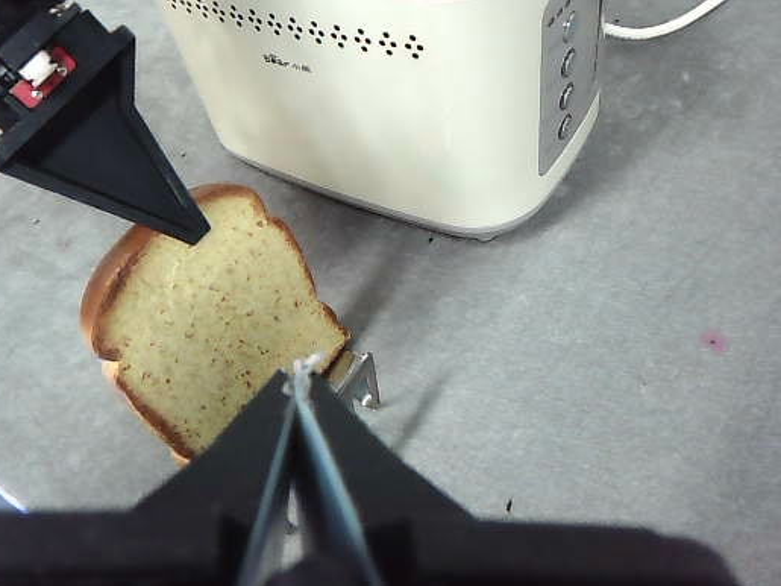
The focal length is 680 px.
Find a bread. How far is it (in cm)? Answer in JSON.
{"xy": [193, 325], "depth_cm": 29.4}
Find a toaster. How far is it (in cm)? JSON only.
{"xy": [392, 47], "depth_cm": 31.2}
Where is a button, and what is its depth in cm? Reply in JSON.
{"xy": [570, 25], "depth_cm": 32.3}
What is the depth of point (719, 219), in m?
0.383
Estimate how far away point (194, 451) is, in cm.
30.0
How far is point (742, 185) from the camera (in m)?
0.392
